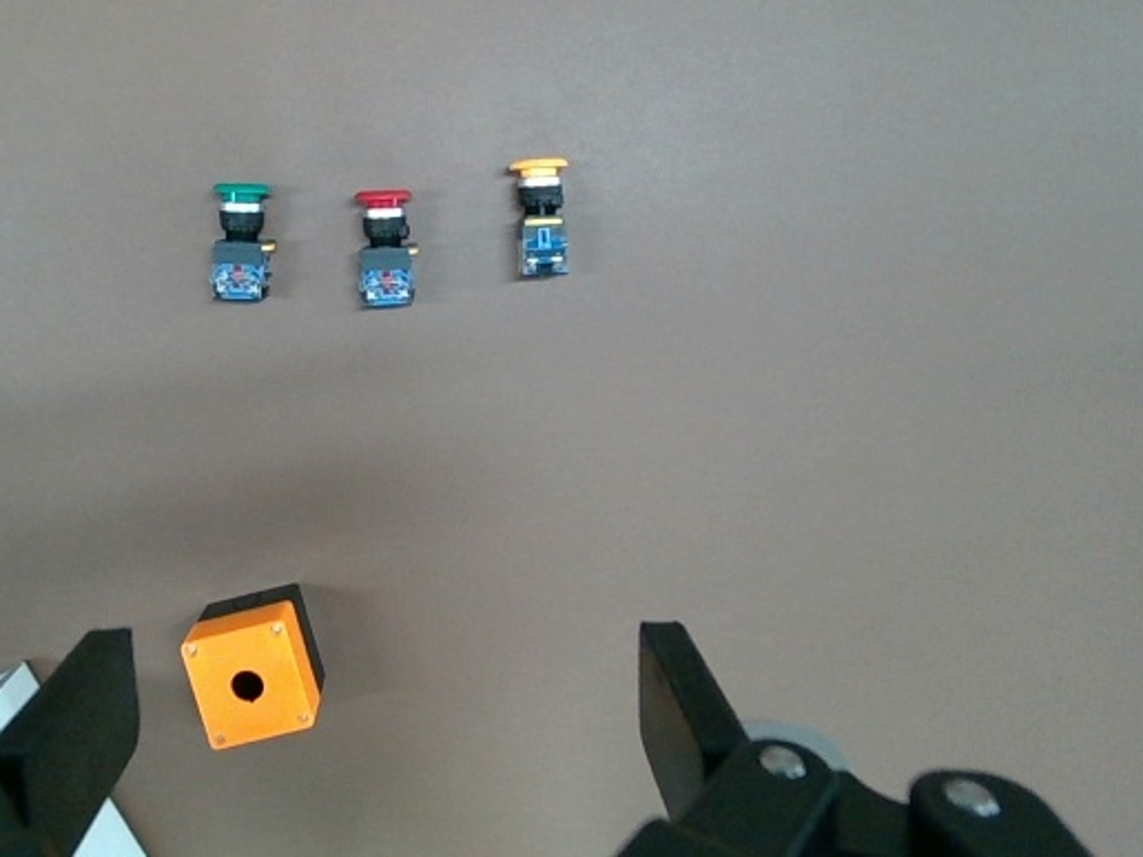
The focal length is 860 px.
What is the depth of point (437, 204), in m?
0.593
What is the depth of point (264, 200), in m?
0.591
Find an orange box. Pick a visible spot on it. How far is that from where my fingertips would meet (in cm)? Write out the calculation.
Where the fingertips would meet: pixel (387, 641), depth ≈ 16.4 cm
Orange box: pixel (249, 652), depth ≈ 56.1 cm
Ahead = object depth - fingertip depth = 56.1 - 16.4 = 39.7 cm
Right of the fingertips ≈ -11.7 cm
Down from the fingertips ≈ 15.3 cm
Distance = sqrt(ahead^2 + right^2 + down^2) = sqrt(39.7^2 + (-11.7)^2 + 15.3^2) = 44.1 cm
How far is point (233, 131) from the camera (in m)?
0.588
